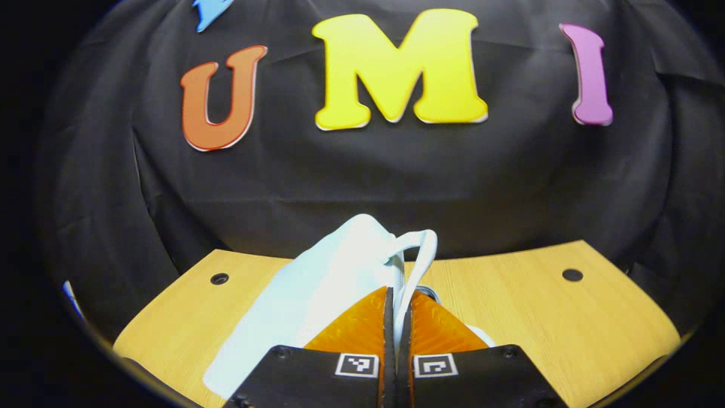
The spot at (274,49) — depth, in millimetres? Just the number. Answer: 414
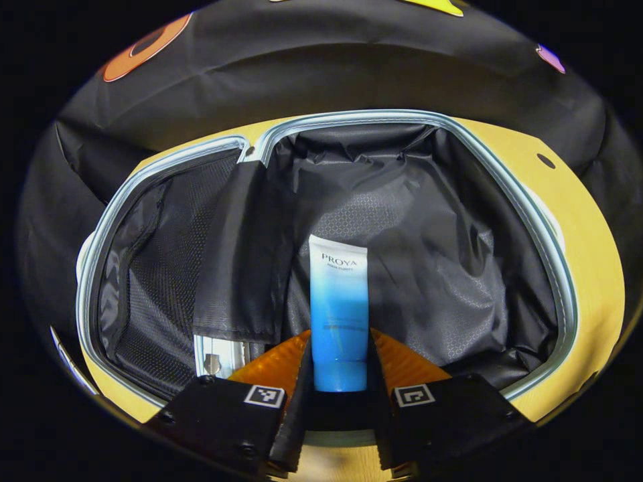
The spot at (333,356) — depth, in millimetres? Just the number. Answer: 104
